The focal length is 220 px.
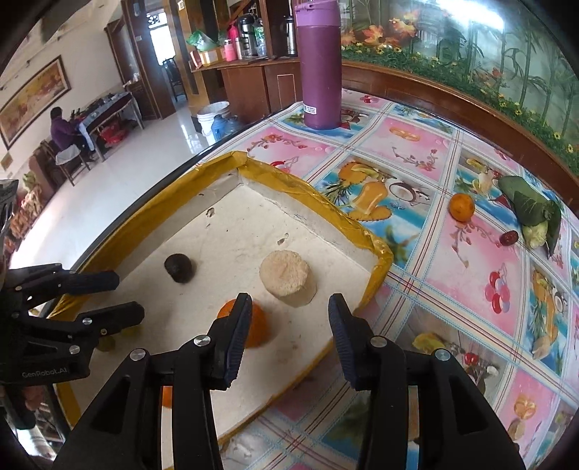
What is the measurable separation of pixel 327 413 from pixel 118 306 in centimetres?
15.8

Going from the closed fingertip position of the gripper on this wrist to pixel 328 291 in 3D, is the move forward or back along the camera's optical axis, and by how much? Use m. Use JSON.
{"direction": "forward", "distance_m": 0.035}

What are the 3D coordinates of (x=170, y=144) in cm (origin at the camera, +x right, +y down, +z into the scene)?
(-131.9, -109.2, 207.5)

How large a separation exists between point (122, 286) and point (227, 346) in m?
0.182

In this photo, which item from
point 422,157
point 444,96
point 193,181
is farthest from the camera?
point 444,96

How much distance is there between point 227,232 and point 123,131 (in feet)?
13.086

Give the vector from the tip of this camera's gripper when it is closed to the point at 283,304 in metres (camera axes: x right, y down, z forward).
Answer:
(-0.004, 0.011, 0.033)

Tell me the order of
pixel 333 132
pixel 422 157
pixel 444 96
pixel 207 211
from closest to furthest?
1. pixel 207 211
2. pixel 422 157
3. pixel 333 132
4. pixel 444 96

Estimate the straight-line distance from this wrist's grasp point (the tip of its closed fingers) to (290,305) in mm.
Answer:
31

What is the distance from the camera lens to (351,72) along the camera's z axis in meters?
0.863

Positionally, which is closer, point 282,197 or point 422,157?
point 282,197

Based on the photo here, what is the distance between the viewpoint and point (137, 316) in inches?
4.97

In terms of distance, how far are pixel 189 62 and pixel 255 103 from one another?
0.838 metres

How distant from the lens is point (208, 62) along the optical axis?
1218 mm

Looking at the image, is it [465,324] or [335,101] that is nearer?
[465,324]

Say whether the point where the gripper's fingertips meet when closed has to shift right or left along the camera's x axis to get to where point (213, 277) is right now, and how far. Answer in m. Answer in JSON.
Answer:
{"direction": "left", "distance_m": 0.065}

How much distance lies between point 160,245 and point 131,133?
3886 mm

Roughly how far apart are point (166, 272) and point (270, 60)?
55.04 inches

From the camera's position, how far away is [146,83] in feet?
7.128

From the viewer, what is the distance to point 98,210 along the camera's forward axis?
5.117 ft

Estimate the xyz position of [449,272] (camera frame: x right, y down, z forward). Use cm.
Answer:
(14.6, 2.8, 16.1)

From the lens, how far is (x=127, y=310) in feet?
0.388

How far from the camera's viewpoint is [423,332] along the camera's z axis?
13.6 cm

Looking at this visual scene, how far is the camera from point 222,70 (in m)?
1.146

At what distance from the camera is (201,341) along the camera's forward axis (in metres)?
0.076

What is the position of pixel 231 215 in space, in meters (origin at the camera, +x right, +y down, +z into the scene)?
(-0.057, -0.026, 0.217)

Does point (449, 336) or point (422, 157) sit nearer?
point (449, 336)
